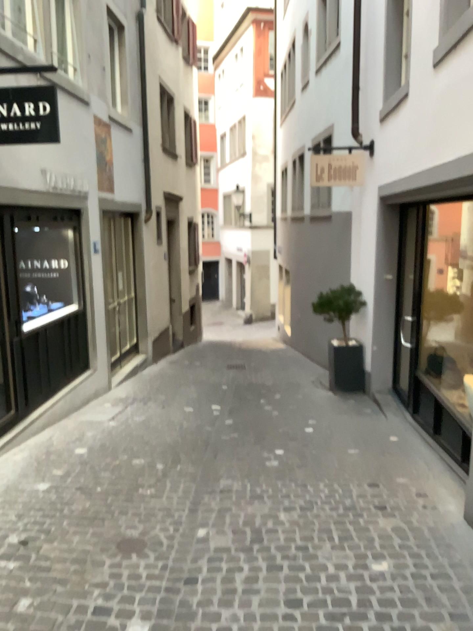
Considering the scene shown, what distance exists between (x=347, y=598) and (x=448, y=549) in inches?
31.0

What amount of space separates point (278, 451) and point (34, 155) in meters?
3.18

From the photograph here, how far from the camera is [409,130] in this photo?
4332mm

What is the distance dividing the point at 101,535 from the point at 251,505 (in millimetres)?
1028

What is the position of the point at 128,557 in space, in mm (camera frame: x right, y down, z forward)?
(-614, 1365, 2980)

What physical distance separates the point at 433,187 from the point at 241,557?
3.08 metres

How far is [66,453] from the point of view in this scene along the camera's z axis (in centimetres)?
468

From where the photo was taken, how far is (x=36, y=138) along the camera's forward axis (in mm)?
3771

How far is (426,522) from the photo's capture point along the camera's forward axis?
131 inches

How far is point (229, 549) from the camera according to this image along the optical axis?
306 centimetres

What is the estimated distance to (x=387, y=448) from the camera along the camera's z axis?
4770 millimetres

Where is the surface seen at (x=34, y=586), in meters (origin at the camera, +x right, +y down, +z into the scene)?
(-1.01, 1.36, 2.66)

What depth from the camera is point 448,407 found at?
4.51 metres

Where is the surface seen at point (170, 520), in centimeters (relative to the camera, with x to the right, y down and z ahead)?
(-44, 134, 345)

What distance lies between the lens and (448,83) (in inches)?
145

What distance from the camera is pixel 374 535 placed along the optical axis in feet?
10.5
